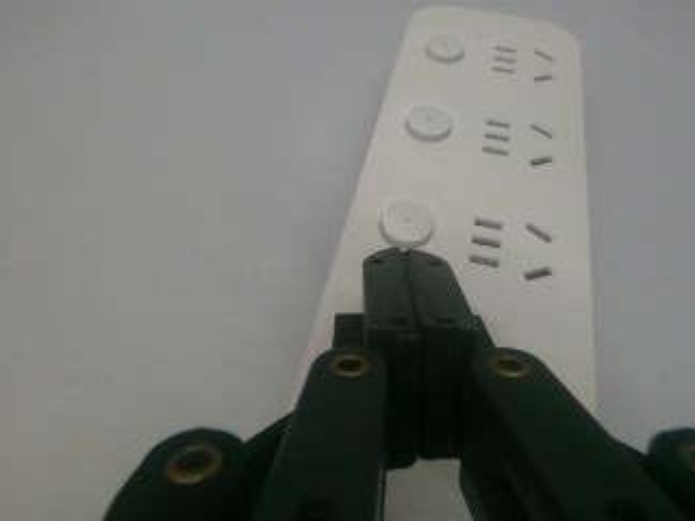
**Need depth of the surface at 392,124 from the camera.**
161 mm

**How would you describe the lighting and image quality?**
The image is dim and slightly soft, with muted, greyish tones.

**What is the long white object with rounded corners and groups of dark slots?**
It is a power strip.

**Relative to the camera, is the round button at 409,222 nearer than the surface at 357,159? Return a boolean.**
true

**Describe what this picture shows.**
A black robotic gripper with closed fingers is positioned over a white power strip with round buttons and socket slots, lying on a plain pale surface.

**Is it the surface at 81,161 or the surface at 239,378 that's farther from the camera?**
the surface at 81,161

